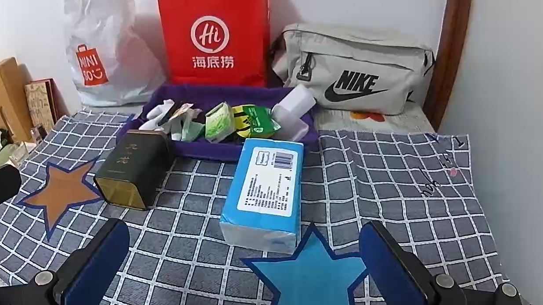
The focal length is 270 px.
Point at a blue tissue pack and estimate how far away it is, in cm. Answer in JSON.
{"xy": [260, 218], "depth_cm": 30.0}
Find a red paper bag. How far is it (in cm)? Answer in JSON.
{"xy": [213, 22], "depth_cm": 52.6}
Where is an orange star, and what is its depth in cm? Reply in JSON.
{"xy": [64, 190], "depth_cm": 40.5}
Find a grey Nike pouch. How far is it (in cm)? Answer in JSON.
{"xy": [350, 67], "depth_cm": 52.3}
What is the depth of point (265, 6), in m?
0.52
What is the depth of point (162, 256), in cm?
31.8
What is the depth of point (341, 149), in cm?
46.6
